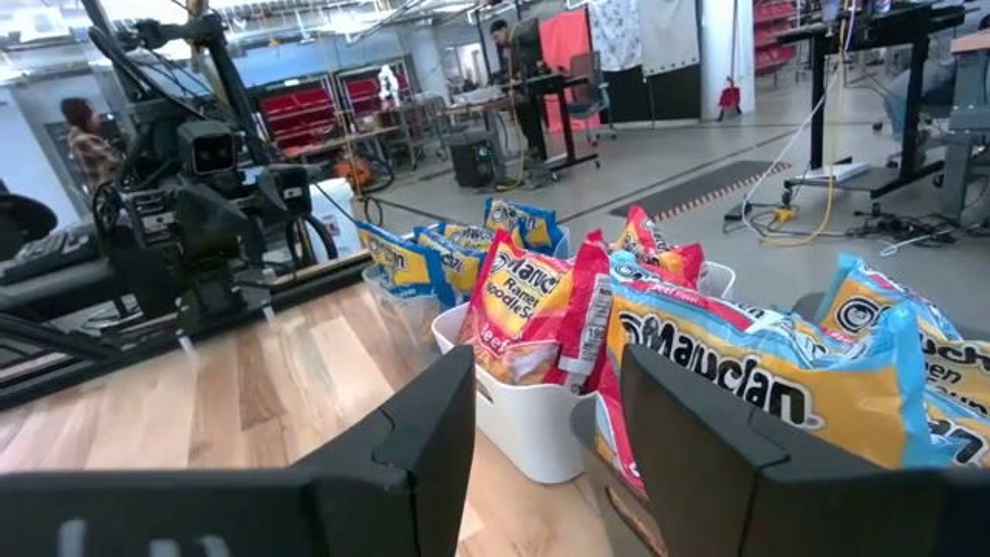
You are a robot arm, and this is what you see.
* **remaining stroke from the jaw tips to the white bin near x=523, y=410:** 6.2 inches
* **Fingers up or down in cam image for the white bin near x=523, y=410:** down
